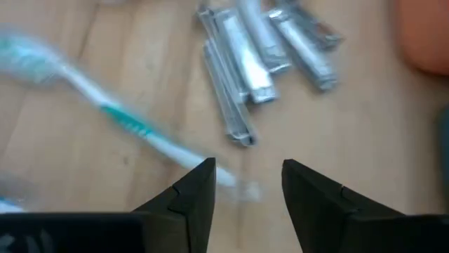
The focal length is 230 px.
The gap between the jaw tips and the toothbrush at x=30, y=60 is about 0.143 meters.
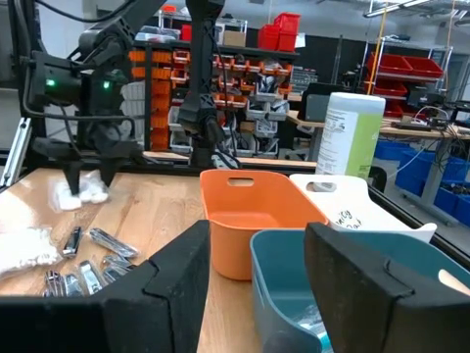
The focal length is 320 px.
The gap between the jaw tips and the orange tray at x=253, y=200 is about 0.435 meters.
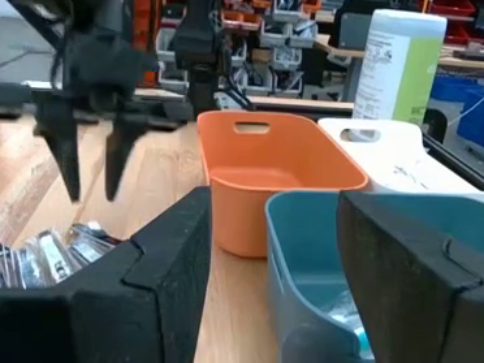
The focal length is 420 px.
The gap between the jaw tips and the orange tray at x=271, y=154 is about 0.440 meters.
